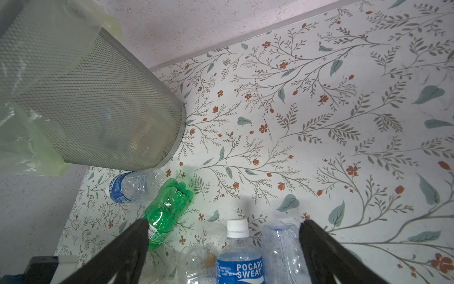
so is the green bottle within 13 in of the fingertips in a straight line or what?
yes

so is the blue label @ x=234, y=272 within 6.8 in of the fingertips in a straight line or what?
yes

